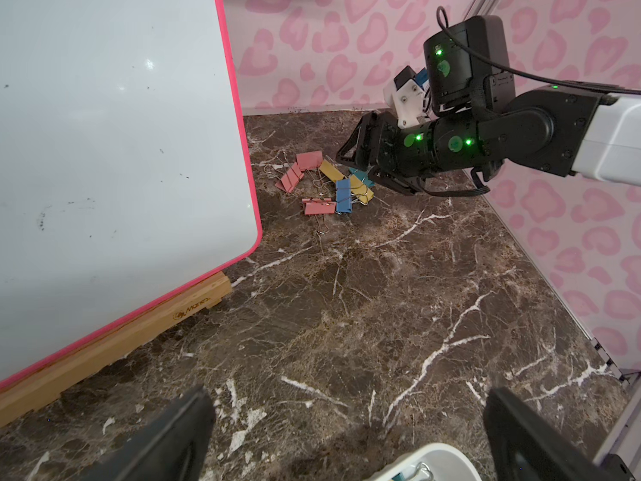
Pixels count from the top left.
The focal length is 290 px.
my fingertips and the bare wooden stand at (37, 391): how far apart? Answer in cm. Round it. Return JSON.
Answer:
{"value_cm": 28}
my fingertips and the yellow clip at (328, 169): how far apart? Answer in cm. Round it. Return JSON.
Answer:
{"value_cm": 44}
